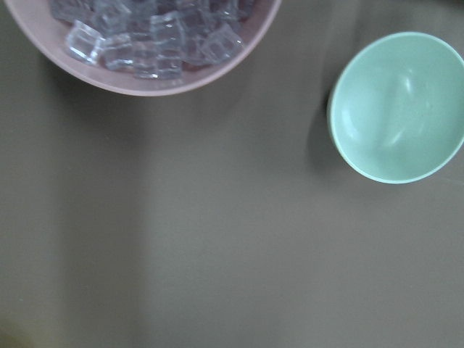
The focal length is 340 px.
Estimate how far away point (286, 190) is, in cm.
36.9
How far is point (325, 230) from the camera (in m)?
0.382
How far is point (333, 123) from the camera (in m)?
0.305
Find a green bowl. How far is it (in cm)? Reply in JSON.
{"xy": [395, 110], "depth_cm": 35.3}
